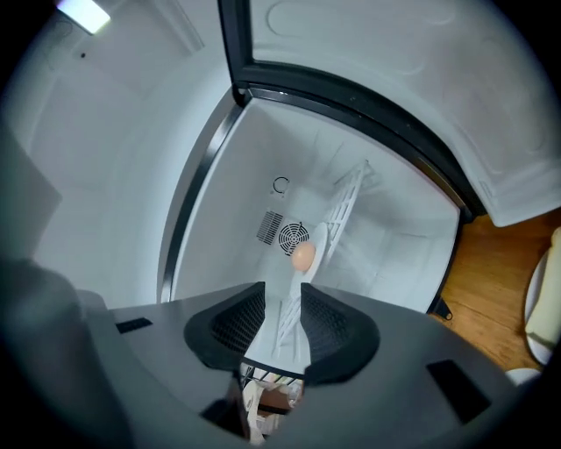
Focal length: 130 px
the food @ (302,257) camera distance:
0.23 m.
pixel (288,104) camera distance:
0.14 m.
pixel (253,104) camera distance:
0.15 m.
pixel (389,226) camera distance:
0.32 m.
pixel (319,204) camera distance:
0.35 m.
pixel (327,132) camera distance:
0.16 m.
